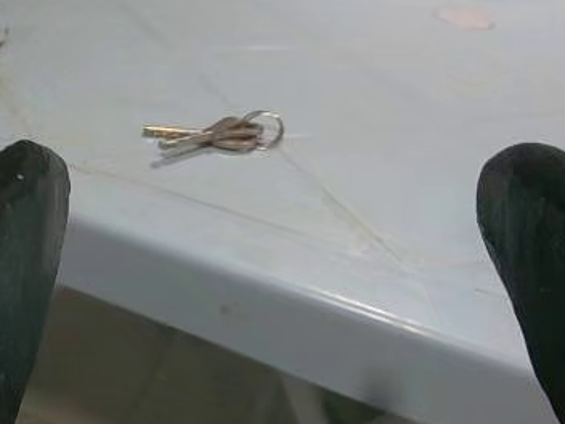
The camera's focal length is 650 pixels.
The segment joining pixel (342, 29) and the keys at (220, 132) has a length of 20.7cm.
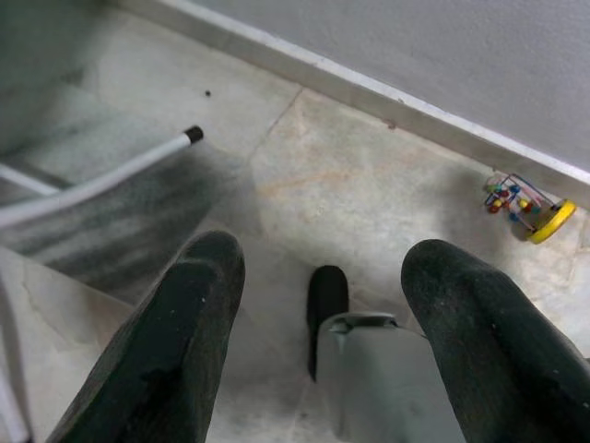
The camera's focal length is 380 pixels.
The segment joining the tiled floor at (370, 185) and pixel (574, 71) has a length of 32.8cm.
